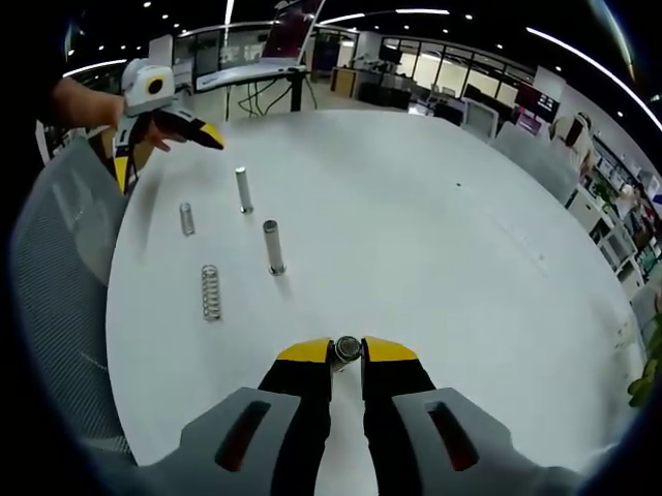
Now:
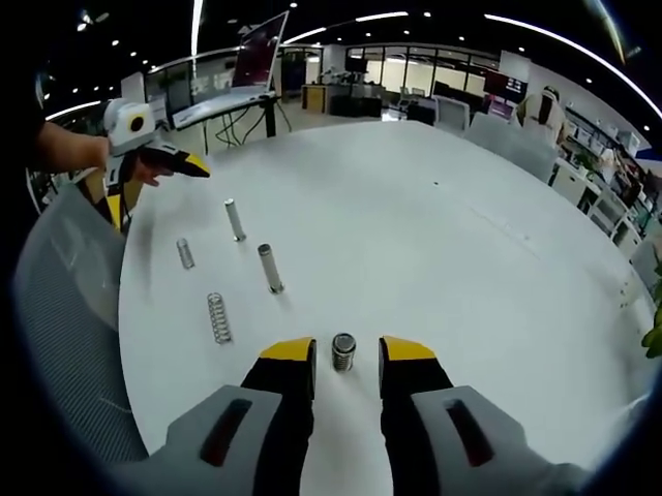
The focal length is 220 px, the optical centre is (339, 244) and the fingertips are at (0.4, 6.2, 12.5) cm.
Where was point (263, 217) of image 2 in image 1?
[274, 190]
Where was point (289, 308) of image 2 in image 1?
[288, 292]
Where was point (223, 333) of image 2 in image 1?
[213, 310]
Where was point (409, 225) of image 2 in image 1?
[425, 224]
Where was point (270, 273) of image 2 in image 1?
[273, 252]
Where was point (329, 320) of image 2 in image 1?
[329, 312]
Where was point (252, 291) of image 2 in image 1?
[251, 269]
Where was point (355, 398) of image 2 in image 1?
[347, 399]
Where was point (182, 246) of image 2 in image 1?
[185, 211]
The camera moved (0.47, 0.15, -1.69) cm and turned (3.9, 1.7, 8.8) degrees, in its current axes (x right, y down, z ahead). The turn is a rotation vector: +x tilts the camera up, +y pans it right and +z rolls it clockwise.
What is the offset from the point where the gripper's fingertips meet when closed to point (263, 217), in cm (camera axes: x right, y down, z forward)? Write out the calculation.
In image 1: (274, 190)
Lens distortion: small
Without the rotation = (274, 190) rotated by (-3.9, -1.7, -8.8) degrees = (261, 216)
Disparity in x = 261 − 263 = -2 px, too small to triangulate
Depth by eye ≈ 30.4 cm
Right of the camera ≈ -11.1 cm
Down from the camera ≈ -3.9 cm
Offset = (right, down, depth) − fingertips = (-11.1, -3.9, 30.4) − (0.4, 6.2, 12.5) = (-11.5, -10.1, 17.9) cm
Would the fingertips close on that exact spot? no
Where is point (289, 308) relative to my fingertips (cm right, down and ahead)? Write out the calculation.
In image 1: (288, 292)
Lens distortion: small
Without the rotation = (288, 292) rotated by (-3.9, -1.7, -8.8) degrees = (289, 316)
Disparity in y = 316 − 308 = 8 px, too small to triangulate
Depth by eye ≈ 20.1 cm
Right of the camera ≈ -4.9 cm
Down from the camera ≈ 6.2 cm
Offset = (right, down, depth) − fingertips = (-4.9, 6.2, 20.1) − (0.4, 6.2, 12.5) = (-5.3, 0.0, 7.6) cm
Would the fingertips close on that exact spot? no
